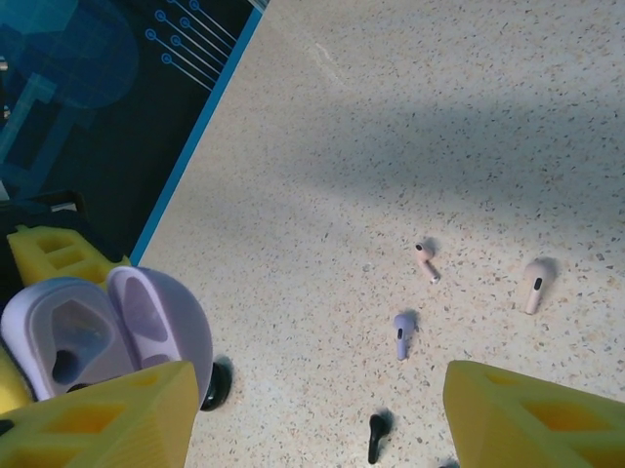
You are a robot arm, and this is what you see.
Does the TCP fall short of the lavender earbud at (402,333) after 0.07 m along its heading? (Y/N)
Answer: Y
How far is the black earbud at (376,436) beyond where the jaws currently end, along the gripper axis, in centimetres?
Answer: 10.8 cm
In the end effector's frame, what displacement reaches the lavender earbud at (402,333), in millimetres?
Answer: 62 mm to the right, 112 mm down and 149 mm forward
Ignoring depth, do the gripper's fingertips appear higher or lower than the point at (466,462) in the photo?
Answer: higher
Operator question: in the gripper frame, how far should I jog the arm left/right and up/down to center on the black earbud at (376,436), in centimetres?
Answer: 4.2 cm to the right and 16.9 cm down
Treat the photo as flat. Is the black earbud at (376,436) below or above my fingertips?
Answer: below
